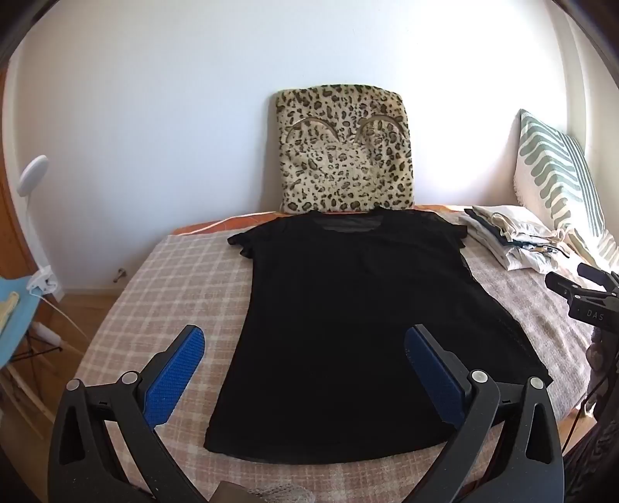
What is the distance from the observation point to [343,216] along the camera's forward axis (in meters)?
0.58

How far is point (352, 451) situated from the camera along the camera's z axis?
16.1cm

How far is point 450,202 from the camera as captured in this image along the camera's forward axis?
740 millimetres

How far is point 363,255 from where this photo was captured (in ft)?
1.38

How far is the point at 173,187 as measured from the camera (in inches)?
26.46

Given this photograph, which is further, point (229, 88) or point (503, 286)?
point (229, 88)

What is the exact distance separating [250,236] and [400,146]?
0.46 metres

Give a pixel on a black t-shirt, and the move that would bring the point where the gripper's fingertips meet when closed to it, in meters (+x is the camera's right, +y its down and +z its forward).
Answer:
(348, 321), offset (0.056, 0.049, 0.168)

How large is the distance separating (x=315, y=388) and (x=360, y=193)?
0.51m

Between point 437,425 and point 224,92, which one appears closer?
point 437,425

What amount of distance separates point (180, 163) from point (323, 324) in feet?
2.14

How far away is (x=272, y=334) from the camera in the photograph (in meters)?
0.29

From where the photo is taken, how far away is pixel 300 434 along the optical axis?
0.18 meters

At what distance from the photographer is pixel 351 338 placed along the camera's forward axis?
0.905ft

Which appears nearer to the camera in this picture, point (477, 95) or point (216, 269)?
point (216, 269)

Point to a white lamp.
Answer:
[33,178]

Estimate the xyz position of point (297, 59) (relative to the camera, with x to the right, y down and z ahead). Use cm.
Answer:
(-2.3, -54.2, 48.6)

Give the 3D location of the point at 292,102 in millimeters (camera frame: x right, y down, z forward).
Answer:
(-34, -404, 528)

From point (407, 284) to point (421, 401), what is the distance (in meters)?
0.19
